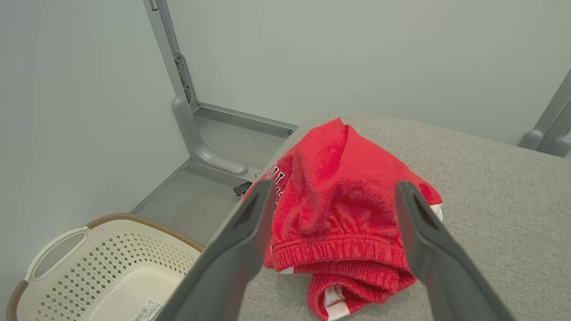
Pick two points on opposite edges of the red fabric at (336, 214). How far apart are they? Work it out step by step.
Physical size ≈ 14.8 cm
Opposite edges: (280, 159), (409, 285)
Apparent size = √((409 − 280)² + (285 − 159)²) = 180 px
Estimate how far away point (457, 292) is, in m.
0.066
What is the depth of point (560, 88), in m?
0.605
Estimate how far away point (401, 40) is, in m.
0.653
